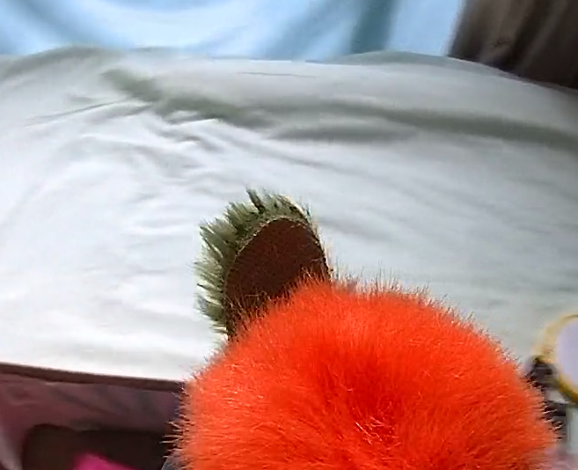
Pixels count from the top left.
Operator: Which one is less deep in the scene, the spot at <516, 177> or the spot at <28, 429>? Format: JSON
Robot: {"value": "spot at <28, 429>"}
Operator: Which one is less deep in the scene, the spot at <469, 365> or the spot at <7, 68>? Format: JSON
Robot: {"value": "spot at <469, 365>"}
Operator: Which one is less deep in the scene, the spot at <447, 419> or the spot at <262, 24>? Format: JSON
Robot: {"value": "spot at <447, 419>"}
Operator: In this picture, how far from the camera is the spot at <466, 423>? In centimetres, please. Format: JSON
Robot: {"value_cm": 7.8}
